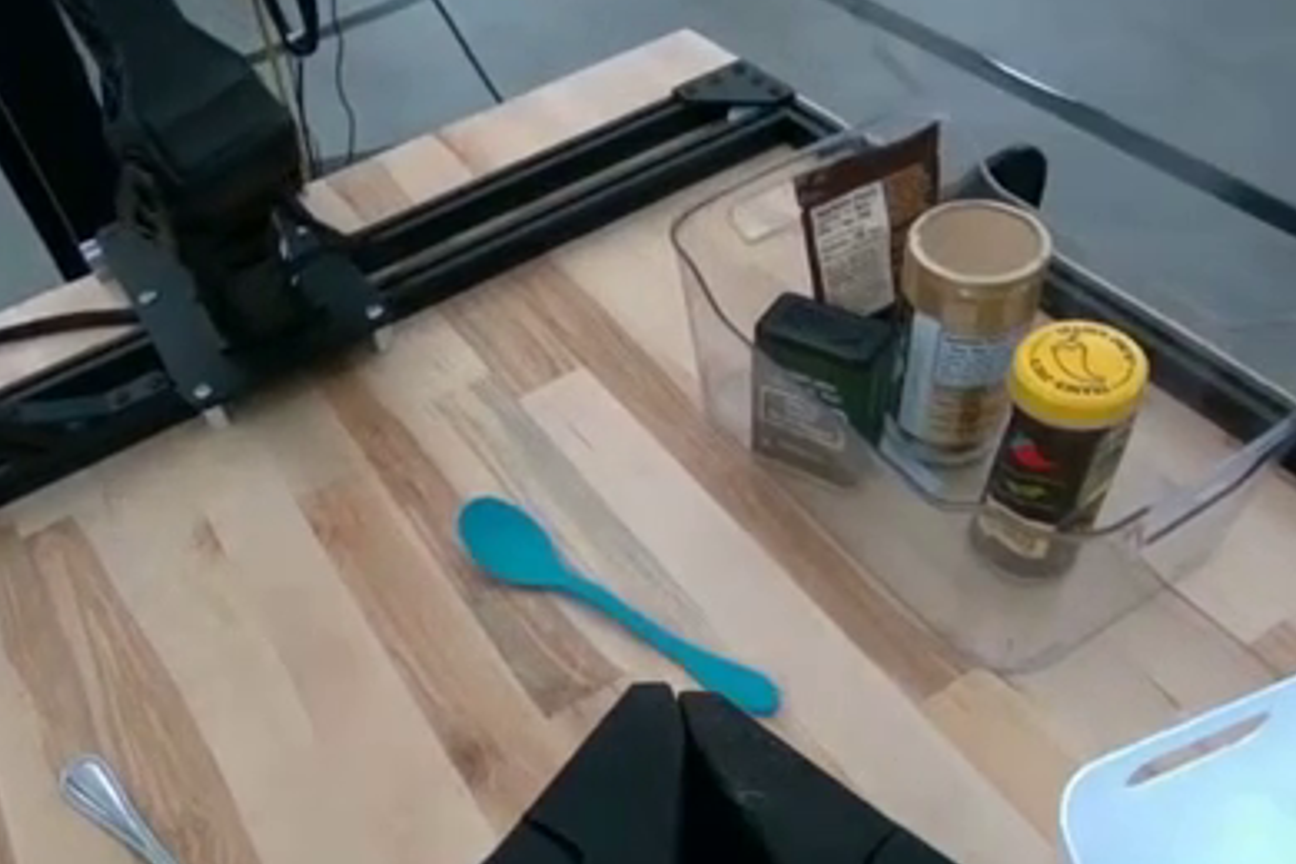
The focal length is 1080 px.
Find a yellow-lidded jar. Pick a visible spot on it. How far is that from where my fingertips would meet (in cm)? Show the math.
Where the fingertips would meet: at (685, 735), depth: about 10.9 cm
Yellow-lidded jar: at (1078, 380), depth: about 40.8 cm
Ahead = object depth - fingertip depth = 40.8 - 10.9 = 29.9 cm
Right of the fingertips: about 17.8 cm
Down from the fingertips: about -8.3 cm
Straight-line distance = sqrt(ahead^2 + right^2 + down^2) = sqrt(29.9^2 + 17.8^2 + (-8.3)^2) = 35.8 cm
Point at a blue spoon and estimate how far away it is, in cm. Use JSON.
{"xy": [506, 543], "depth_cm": 52.3}
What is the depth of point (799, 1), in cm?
279.5
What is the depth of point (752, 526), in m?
0.524
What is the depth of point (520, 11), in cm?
293.2
